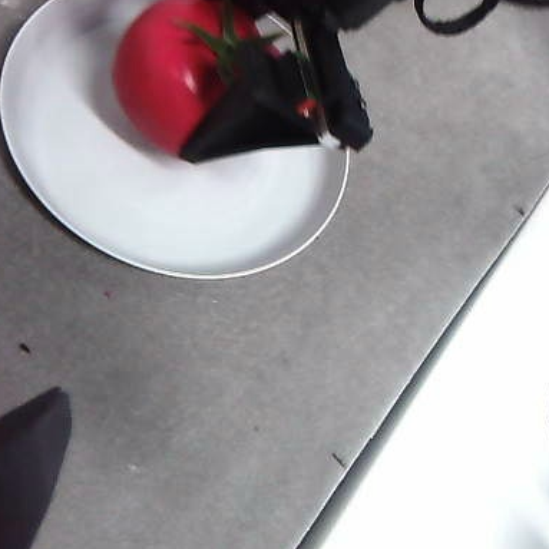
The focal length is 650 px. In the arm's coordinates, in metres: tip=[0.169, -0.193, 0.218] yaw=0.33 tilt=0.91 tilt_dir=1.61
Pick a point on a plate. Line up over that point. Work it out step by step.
Plate: pixel (159, 225)
Where the gripper would land: (161, 517)
Error right in the image: about -0.018 m
Error up in the image: about 0.137 m
Image right, in the arm's axes = (cos(yaw), sin(yaw)) = (cos(0.33), sin(0.33)) = (0.946, 0.324)
Image up, in the arm's axes = (-sin(yaw), cos(yaw)) = (-0.324, 0.946)
Move = error right * image right + error up * image up = -0.018 * (0.946, 0.324) + 0.137 * (-0.324, 0.946) = (-0.061, 0.124) m
New position = tip + move = (0.169, -0.193) + (-0.061, 0.124) = (0.108, -0.069) m
Length of the move = sqrt((-0.061)^2 + 0.124^2) = 0.138 m
Lined up before the move (within 0.02 m)? 0.138 >= 0.02, so no
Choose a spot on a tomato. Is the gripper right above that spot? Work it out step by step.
Tomato: pixel (162, 66)
Where the gripper would land: (161, 517)
Error right in the image: about -0.030 m
Error up in the image: about 0.186 m
Image right, in the arm's axes = (cos(yaw), sin(yaw)) = (cos(0.33), sin(0.33)) = (0.946, 0.324)
Image up, in the arm's axes = (-sin(yaw), cos(yaw)) = (-0.324, 0.946)
Move = error right * image right + error up * image up = -0.030 * (0.946, 0.324) + 0.186 * (-0.324, 0.946) = (-0.089, 0.166) m
New position = tip + move = (0.169, -0.193) + (-0.089, 0.166) = (0.080, -0.027) m
Length of the move = sqrt((-0.089)^2 + 0.166^2) = 0.188 m
Lined up (within 0.02 m)? 0.188 >= 0.02, so no
